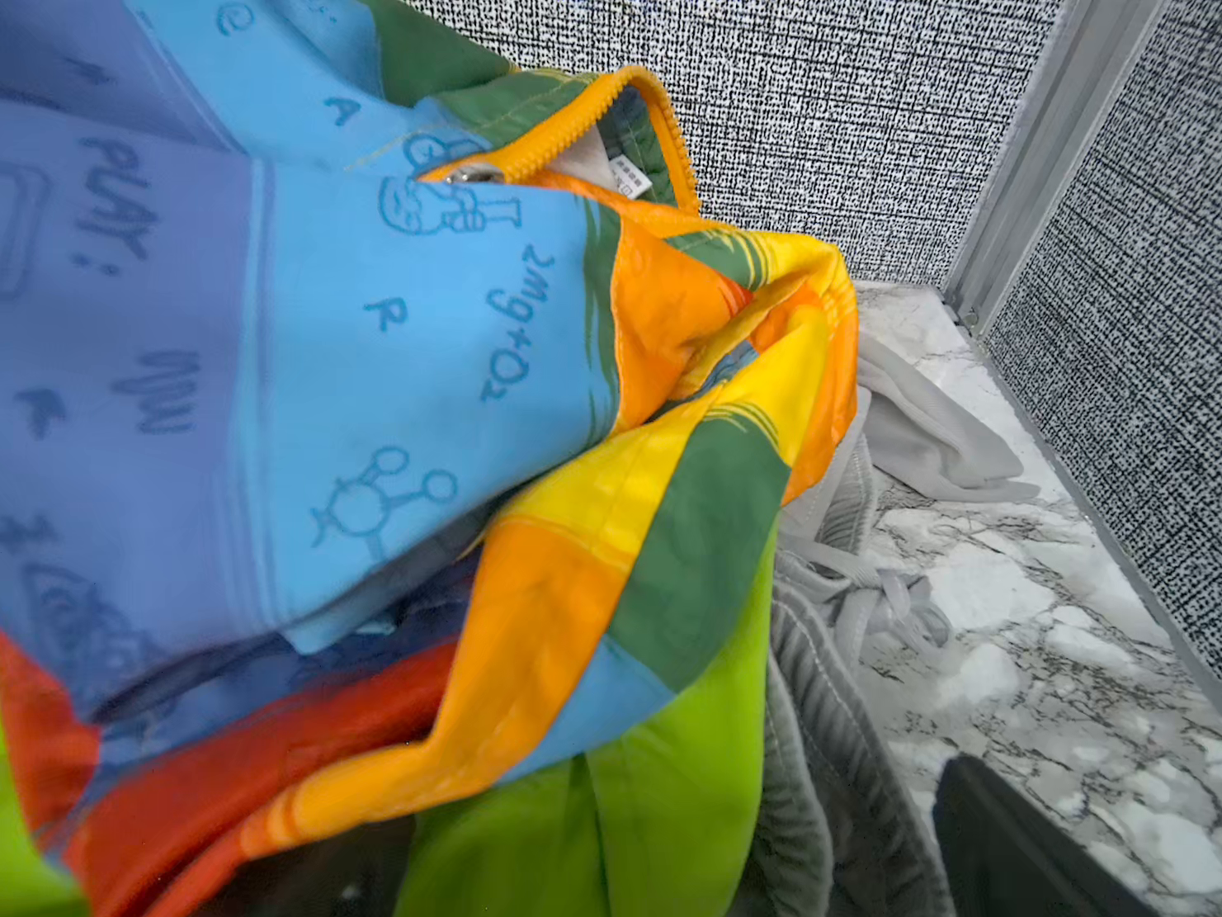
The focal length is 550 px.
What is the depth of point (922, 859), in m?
0.130
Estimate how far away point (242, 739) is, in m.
0.083
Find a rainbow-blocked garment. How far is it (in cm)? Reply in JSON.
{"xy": [361, 441], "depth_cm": 8.1}
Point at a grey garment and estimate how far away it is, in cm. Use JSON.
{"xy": [933, 445], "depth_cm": 27.1}
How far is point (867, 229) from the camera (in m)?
0.434
